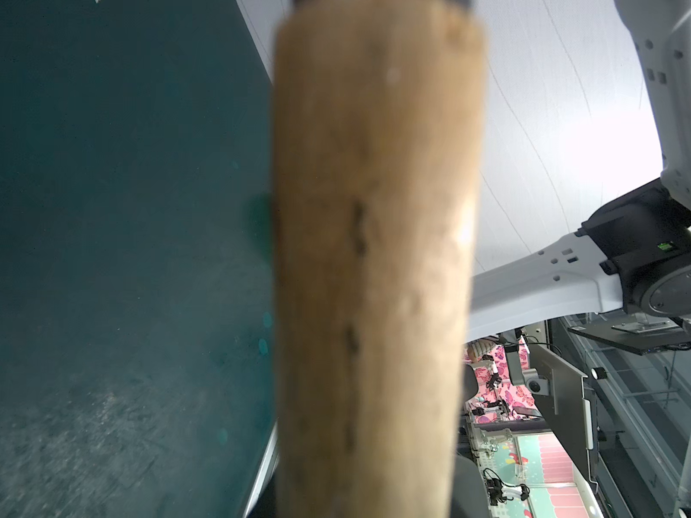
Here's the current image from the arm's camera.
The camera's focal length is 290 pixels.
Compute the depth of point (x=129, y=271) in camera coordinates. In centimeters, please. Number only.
20
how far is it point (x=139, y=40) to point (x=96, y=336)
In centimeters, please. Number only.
23
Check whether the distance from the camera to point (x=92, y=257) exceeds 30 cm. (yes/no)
no
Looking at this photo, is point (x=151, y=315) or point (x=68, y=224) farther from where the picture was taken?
point (x=151, y=315)
